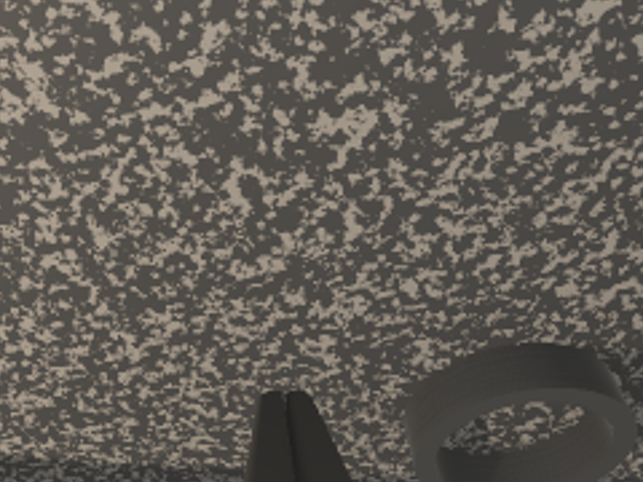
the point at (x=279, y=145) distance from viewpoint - 24.4 centimeters
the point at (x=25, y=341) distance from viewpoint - 29.2 centimeters
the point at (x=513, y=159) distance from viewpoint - 25.9 centimeters
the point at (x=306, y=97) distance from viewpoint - 23.3 centimeters
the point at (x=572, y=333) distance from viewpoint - 32.4 centimeters
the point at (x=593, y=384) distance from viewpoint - 31.5 centimeters
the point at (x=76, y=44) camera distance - 21.1 centimeters
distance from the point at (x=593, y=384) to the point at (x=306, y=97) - 17.5 centimeters
